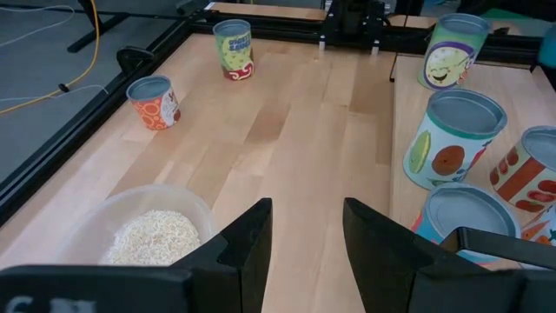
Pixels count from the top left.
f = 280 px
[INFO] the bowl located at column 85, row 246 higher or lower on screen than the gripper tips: Lower.
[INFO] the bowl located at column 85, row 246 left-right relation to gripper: Left.
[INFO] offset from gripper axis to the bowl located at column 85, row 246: Left: 20.9 cm; down: 12.5 cm.
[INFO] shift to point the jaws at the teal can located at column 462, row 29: Right: 22.4 cm; up: 8.9 cm.
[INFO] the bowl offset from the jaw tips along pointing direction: 13.8 cm.
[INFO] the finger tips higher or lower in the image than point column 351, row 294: Higher.
